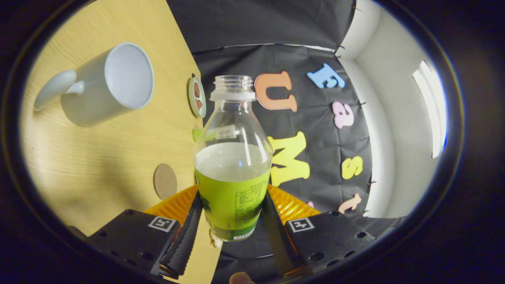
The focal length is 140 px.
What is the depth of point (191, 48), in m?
0.813
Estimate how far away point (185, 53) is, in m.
0.543
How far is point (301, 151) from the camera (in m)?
0.764
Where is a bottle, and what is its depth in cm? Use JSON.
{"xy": [233, 147], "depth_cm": 9.1}
